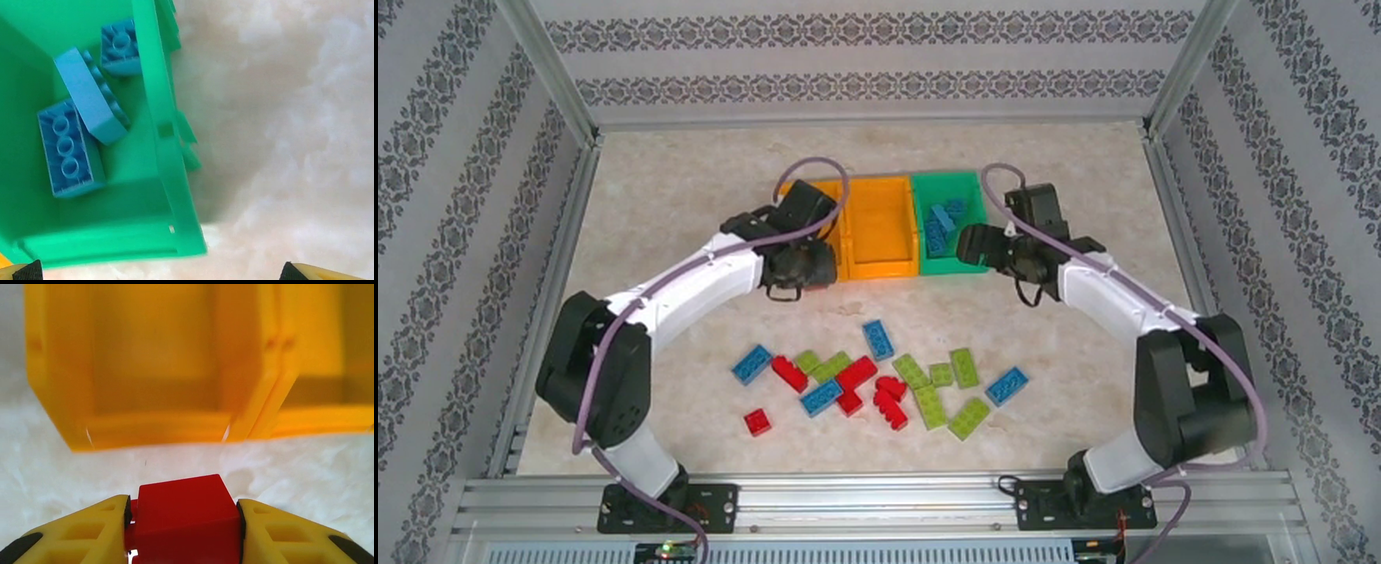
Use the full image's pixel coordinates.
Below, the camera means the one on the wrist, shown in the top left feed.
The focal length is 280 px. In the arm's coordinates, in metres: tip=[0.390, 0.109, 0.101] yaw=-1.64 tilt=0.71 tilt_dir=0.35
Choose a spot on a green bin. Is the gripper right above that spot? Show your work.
Green bin: pixel (158, 106)
Where the gripper would land: (195, 258)
Error right in the image ≈ -0.005 m
Error up in the image ≈ 0.067 m
Image right, in the arm's axes = (cos(yaw), sin(yaw)) = (cos(-1.64), sin(-1.64)) = (-0.069, -0.998)
Image up, in the arm's axes = (-sin(yaw), cos(yaw)) = (0.998, -0.069)
Move = error right × image right + error up × image up = -0.005 × (-0.069, -0.998) + 0.067 × (0.998, -0.069) = (0.067, 0.000) m
New position = tip + move = (0.390, 0.109) + (0.067, 0.000) = (0.457, 0.109) m
Length of the move = √(0.067² + 0.000²) = 0.067 m
Lined up (within 0.02 m)? 0.067 ≥ 0.02, so no
